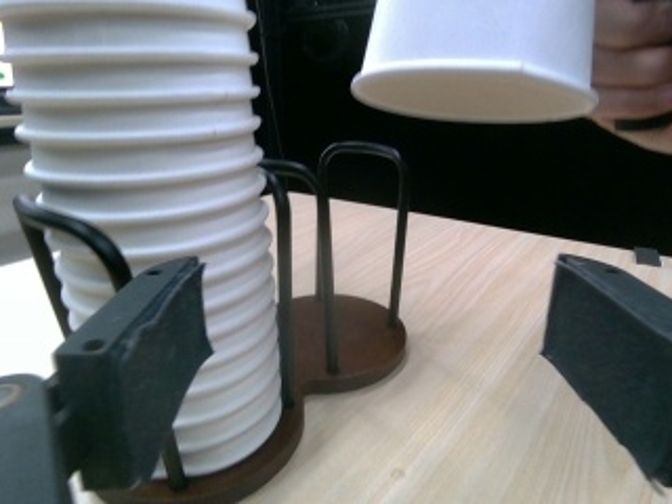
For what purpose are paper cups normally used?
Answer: Holding drinks
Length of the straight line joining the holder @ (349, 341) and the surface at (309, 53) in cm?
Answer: Looks like 139.2 cm.
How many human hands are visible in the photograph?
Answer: One
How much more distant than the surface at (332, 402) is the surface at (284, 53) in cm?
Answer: The surface at (284, 53) is farther by 129.9 cm.
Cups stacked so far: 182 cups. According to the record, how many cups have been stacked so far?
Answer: 182 cups
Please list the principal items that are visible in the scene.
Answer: White cups, cup holder, table, hand, gripper jaws
